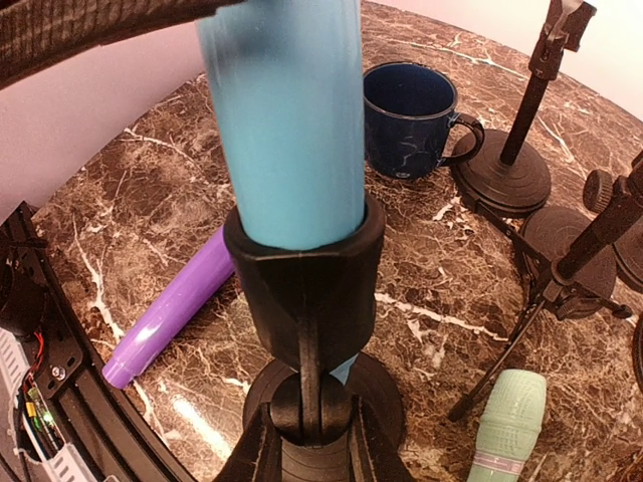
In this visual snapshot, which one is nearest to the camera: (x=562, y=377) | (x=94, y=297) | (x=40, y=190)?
(x=562, y=377)

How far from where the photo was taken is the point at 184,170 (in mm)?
368

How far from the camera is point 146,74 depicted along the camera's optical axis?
45.3cm

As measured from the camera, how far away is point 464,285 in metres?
0.266

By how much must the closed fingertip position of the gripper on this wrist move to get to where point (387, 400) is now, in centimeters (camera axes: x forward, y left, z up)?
(12.6, -5.2, -5.9)

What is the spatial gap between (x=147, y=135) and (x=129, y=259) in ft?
0.638

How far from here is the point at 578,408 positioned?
0.650 feet

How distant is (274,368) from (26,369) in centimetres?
27.2

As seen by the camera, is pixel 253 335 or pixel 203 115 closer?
pixel 253 335

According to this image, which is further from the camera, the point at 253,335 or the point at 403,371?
the point at 253,335

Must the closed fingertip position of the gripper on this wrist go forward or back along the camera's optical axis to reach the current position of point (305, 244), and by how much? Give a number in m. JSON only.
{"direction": "back", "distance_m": 0.017}

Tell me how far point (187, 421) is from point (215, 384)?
0.039 m

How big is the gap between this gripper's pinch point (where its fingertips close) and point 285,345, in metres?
0.024

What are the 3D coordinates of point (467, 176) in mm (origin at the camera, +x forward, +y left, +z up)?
(301, -148, 62)

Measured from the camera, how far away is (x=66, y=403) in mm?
242

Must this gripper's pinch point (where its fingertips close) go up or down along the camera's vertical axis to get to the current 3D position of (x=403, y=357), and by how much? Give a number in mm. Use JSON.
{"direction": "down", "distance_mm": 36}

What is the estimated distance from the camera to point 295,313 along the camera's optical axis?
0.273ft

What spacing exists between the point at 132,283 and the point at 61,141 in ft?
0.945

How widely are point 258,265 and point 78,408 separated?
0.295 meters

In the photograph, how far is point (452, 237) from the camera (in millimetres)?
290

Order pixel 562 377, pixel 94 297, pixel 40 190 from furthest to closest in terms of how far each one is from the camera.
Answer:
1. pixel 40 190
2. pixel 94 297
3. pixel 562 377

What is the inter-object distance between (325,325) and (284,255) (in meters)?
0.022

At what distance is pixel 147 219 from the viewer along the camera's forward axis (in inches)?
13.35

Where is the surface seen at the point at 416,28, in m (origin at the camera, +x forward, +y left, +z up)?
(0.489, -0.176, 0.361)

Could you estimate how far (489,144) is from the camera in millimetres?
315

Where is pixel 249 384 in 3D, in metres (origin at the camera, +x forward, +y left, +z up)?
(0.245, 0.048, -0.109)

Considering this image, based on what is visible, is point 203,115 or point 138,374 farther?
point 203,115
